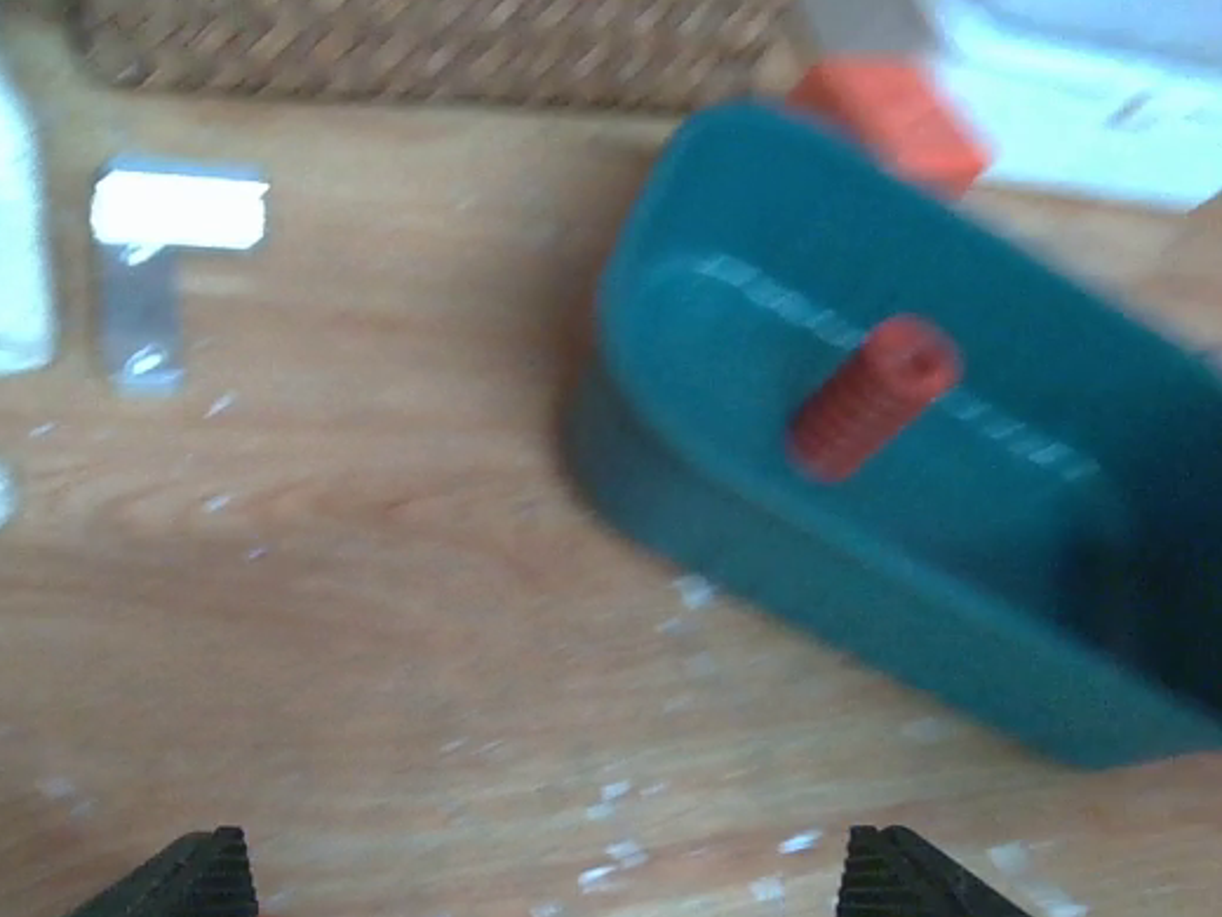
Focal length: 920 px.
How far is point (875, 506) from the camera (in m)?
0.32
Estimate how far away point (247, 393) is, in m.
0.27
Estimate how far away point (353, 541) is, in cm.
25.5
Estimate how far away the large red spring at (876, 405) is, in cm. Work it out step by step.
True size ~ 2.8 cm
Edge pixels: (842, 365), (899, 431)
Apparent size = sqrt((899 - 842)**2 + (431 - 365)**2) = 87 px
Depth = focal length * true size / apparent size = 920 * 2.8 / 87 = 29.6 cm
